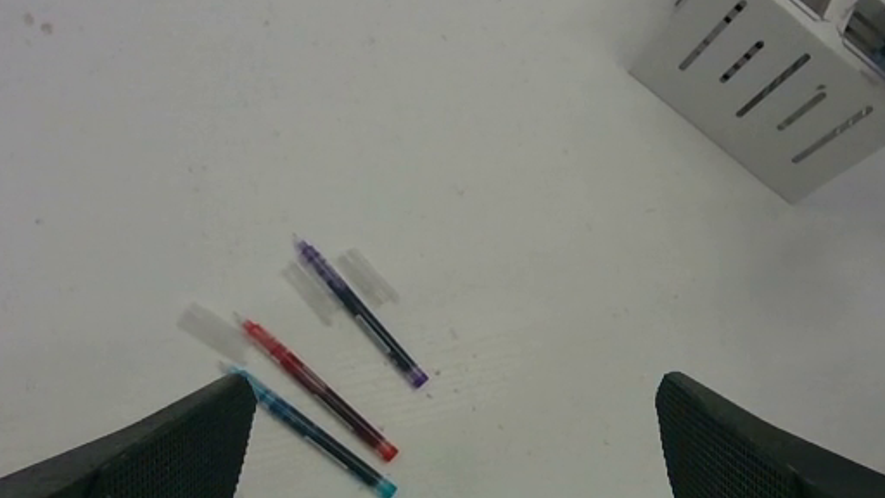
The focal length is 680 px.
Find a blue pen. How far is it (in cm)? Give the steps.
Position in the image: (284, 412)
Opposite edges: (225, 366), (393, 495)
Span in the image = √((393 − 225)² + (495 − 366)²) = 212 px
Actual span ≈ 11.9 cm
Depth = focal length × actual span ÷ span in the image = 680 × 11.9 ÷ 212 = 38.2 cm
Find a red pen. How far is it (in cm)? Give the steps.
Position in the image: (253, 329)
Opposite edges: (241, 319), (393, 455)
Span in the image = √((393 − 241)² + (455 − 319)²) = 204 px
Actual span ≈ 11.8 cm
Depth = focal length × actual span ÷ span in the image = 680 × 11.8 ÷ 204 = 39.3 cm
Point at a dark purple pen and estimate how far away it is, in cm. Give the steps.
Position in the image: (306, 251)
Opposite edges: (296, 239), (422, 384)
Span in the image = √((422 − 296)² + (384 − 239)²) = 192 px
Actual span ≈ 11.9 cm
Depth = focal length × actual span ÷ span in the image = 680 × 11.9 ÷ 192 = 42.1 cm
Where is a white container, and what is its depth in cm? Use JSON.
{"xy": [775, 70], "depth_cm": 51.3}
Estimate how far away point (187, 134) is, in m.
0.419
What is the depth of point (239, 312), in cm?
39.2
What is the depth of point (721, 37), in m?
0.515
